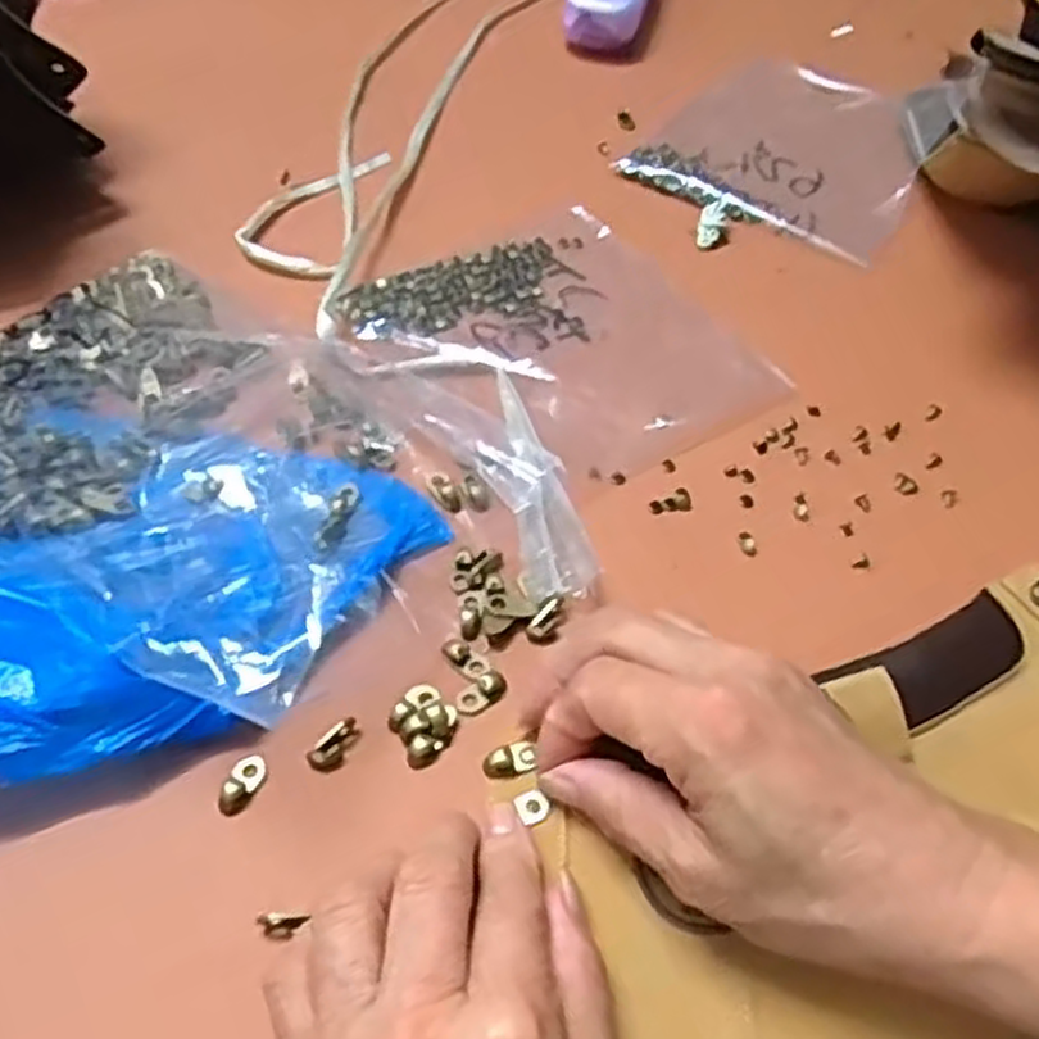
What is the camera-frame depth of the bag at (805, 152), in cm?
54.1
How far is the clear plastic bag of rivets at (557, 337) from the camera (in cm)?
43.0
